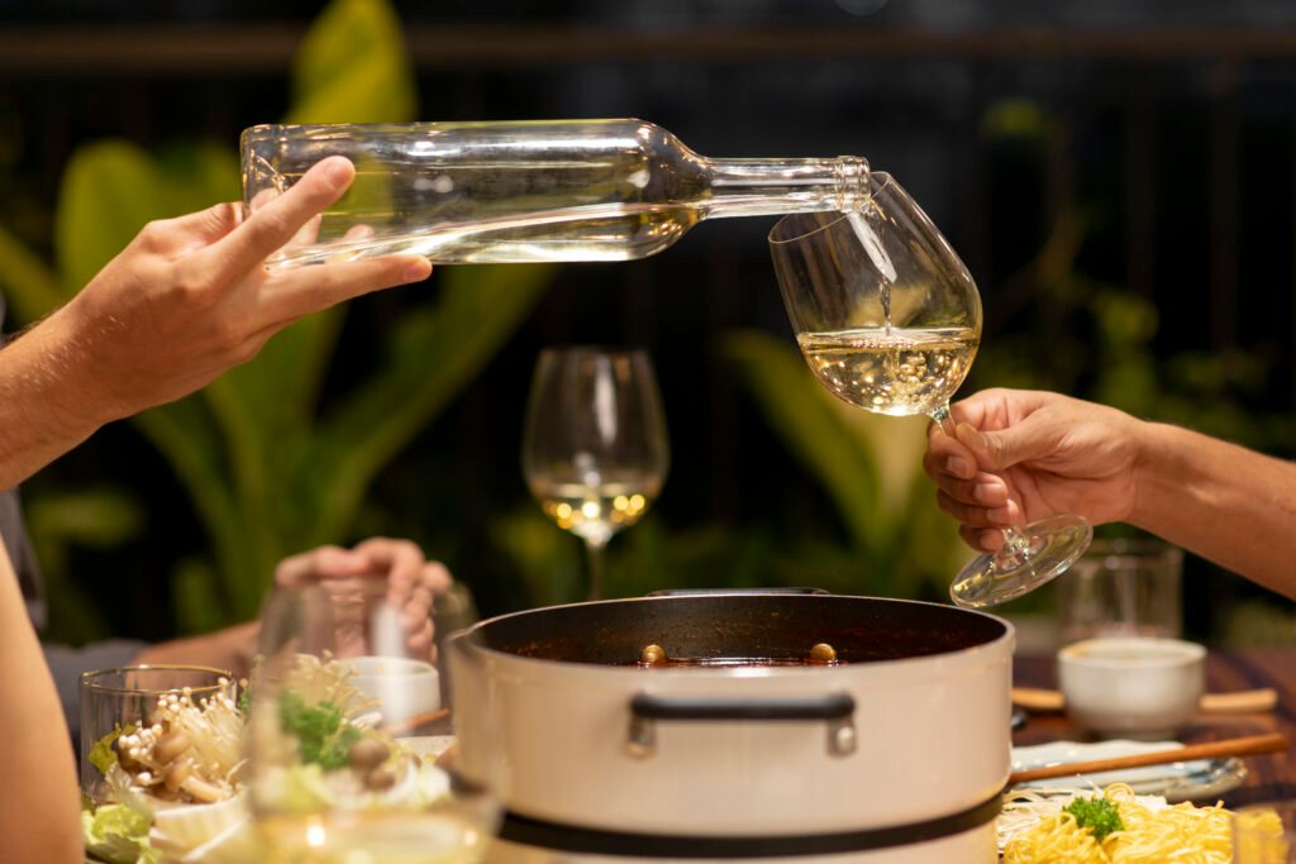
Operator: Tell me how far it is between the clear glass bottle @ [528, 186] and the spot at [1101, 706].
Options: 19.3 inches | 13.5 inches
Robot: 19.3 inches
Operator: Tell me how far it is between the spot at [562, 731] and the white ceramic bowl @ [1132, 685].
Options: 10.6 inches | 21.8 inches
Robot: 21.8 inches
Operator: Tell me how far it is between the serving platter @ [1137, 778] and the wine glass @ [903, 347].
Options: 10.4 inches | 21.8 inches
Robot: 10.4 inches
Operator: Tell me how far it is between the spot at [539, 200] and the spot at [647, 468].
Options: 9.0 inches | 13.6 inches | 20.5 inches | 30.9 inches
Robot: 20.5 inches
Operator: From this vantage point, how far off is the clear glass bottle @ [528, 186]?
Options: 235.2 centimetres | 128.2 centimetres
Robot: 128.2 centimetres
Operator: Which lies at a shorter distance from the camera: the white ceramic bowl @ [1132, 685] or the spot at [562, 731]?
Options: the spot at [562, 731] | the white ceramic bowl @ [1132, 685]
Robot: the spot at [562, 731]
